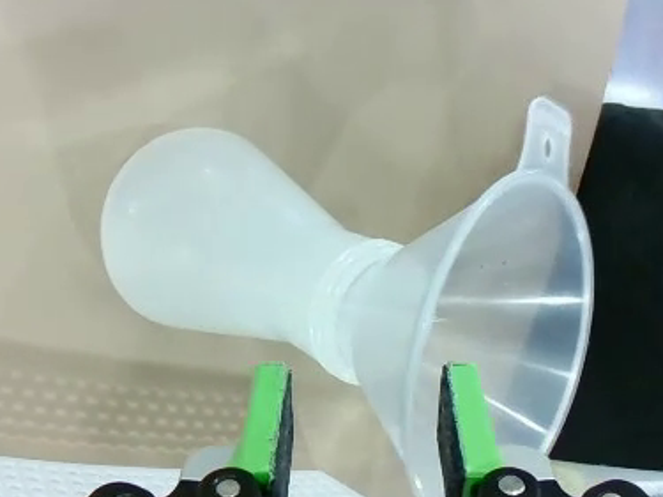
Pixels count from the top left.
Give me the range from the camera to point <513, 248>. I need it in centimeters. Leave out the unit. 18.0
In this picture, how far from the camera is point <92, 84>? I need it in centimeters. Leave out the unit. 29.2
distance from camera to the funnel at <510, 285>? I need it in centimeters. Leave out the unit. 18.8
When you look at this picture and think about how far things are from the camera, which would you say is nearer, point <154, 425> or point <73, 112>? point <73, 112>
Is it the case that point <366, 32> is closer to the camera than point <660, 73>? yes
